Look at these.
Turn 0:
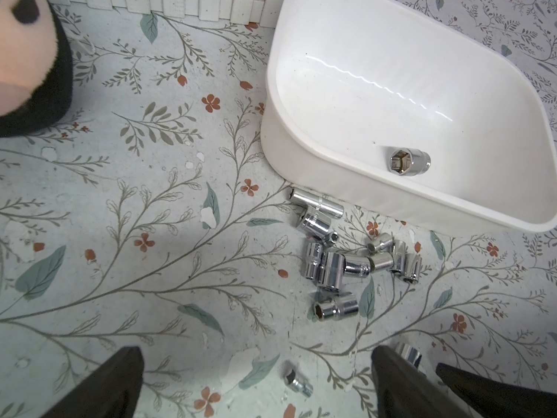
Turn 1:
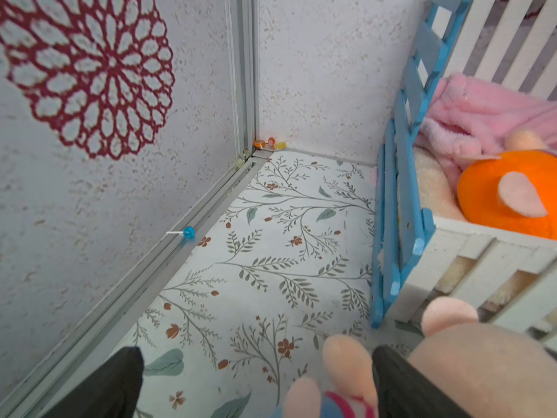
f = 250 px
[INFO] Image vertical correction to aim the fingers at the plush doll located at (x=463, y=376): down
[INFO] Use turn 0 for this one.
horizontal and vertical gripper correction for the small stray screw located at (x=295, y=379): 2 centimeters to the right, then 8 centimeters down
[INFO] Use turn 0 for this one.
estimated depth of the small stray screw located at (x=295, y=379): 17 centimeters
